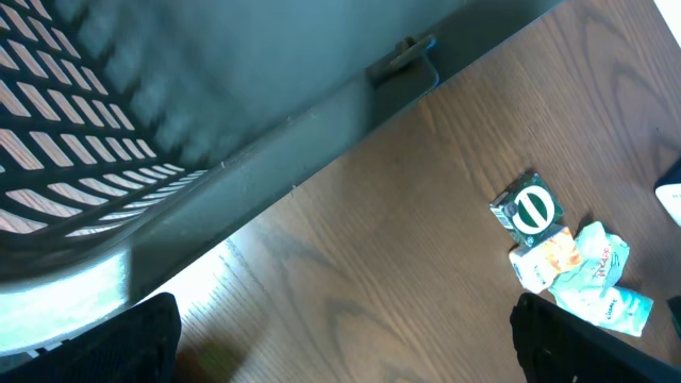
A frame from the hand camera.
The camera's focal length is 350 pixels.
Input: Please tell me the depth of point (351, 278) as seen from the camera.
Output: 38.9 centimetres
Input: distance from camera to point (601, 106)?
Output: 43.8 centimetres
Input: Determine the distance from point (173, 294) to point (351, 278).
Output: 18.8 centimetres
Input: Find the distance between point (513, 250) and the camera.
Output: 42.1 centimetres
